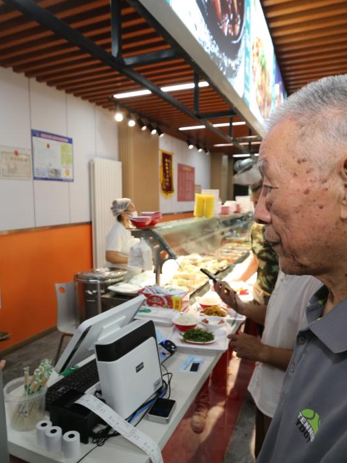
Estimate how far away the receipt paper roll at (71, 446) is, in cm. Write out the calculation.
Opposite edges: (71, 430), (71, 459)
True size: about 10.7 cm
Apparent size = 459 - 430 = 29 px
Focal length: about 350 px
Depth = focal length * true size / apparent size = 350 * 10.7 / 29 = 129.1 cm
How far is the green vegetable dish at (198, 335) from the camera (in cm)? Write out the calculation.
Opposite edges: (181, 335), (214, 337)
True size: about 21.5 cm
Apparent size = sqrt((214 - 181)^2 + (337 - 335)^2) = 33 px
Depth = focal length * true size / apparent size = 350 * 21.5 / 33 = 228.0 cm
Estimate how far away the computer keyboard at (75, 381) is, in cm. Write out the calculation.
Opposite edges: (45, 397), (97, 370)
True size: about 28.4 cm
Apparent size = sqrt((97 - 45)^2 + (397 - 370)^2) = 59 px
Depth = focal length * true size / apparent size = 350 * 28.4 / 59 = 168.5 cm
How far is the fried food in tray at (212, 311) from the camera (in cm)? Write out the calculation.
Opposite edges: (200, 310), (227, 313)
True size: about 21.6 cm
Apparent size = sqrt((227 - 200)^2 + (313 - 310)^2) = 27 px
Depth = focal length * true size / apparent size = 350 * 21.6 / 27 = 280.0 cm
